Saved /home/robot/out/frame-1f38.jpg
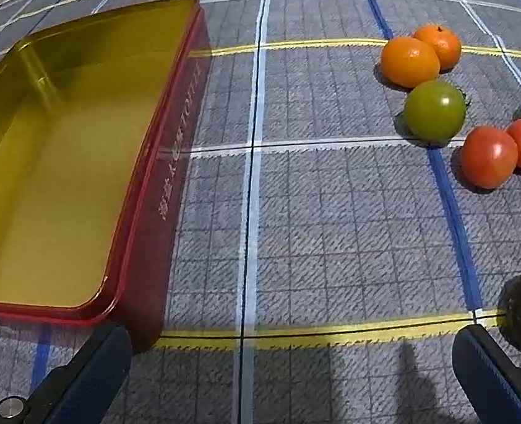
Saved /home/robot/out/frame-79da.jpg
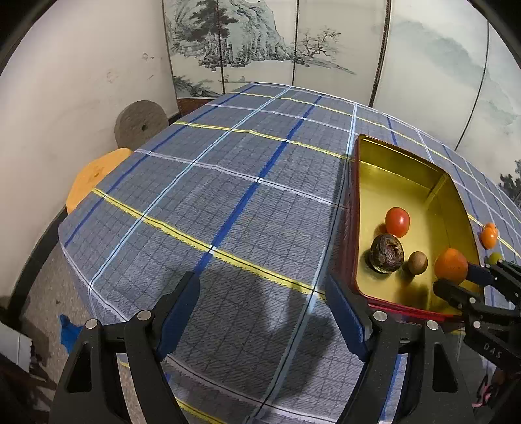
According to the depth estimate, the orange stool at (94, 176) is 509 millimetres from the camera.
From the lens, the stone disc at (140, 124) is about 1152 millimetres away.
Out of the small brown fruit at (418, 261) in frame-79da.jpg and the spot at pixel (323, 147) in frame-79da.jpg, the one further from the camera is the spot at pixel (323, 147) in frame-79da.jpg.
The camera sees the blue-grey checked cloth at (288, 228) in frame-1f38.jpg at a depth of 183 millimetres.
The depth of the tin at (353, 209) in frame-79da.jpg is 162 millimetres.
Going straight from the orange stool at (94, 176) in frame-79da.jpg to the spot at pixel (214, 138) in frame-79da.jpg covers 542 millimetres.
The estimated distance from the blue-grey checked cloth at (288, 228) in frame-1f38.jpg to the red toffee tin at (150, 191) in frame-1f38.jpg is 68 millimetres.
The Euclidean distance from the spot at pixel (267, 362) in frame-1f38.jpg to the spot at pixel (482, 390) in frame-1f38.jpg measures 89 millimetres.
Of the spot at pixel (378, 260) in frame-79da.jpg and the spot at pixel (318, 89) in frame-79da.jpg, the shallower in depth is the spot at pixel (378, 260) in frame-79da.jpg.
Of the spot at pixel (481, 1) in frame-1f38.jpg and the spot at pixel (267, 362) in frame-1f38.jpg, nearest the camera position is the spot at pixel (267, 362) in frame-1f38.jpg.
